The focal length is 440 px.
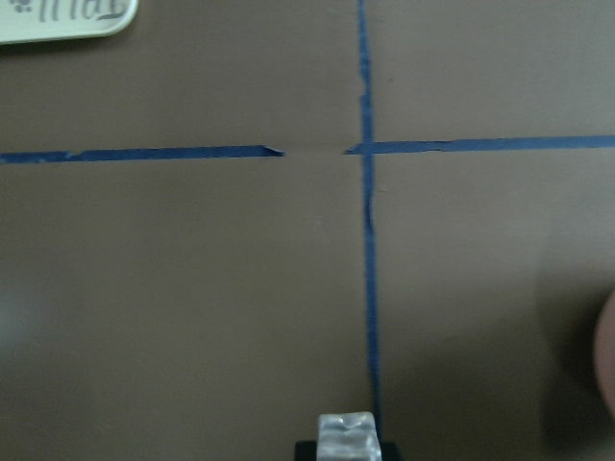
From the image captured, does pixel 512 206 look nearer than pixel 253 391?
Yes

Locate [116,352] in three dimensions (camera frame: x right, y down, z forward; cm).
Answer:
(-18.0, 11.6, 41.7)

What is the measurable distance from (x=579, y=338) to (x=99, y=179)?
0.451 metres

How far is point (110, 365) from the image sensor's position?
1.372ft

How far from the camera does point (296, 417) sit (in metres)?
0.412

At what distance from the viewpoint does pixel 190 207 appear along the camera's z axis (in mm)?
401

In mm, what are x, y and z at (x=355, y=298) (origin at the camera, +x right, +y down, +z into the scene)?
(42, 62, 399)

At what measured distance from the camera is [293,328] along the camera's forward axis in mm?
405

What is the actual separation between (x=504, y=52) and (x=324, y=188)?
190mm

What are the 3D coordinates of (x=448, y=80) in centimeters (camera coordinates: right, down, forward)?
(11.9, -12.7, 37.9)

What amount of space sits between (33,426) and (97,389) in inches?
3.08

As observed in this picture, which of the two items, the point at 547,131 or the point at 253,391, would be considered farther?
the point at 253,391

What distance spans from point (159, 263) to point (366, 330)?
199 millimetres

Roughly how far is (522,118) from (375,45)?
0.140m

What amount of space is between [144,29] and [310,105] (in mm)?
161

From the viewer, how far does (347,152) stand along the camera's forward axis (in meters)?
0.389

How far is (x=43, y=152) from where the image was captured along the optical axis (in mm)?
404

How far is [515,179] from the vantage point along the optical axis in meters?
0.383

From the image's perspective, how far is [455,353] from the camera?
39.8cm

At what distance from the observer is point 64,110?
399 mm

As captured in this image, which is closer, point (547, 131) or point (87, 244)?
point (547, 131)
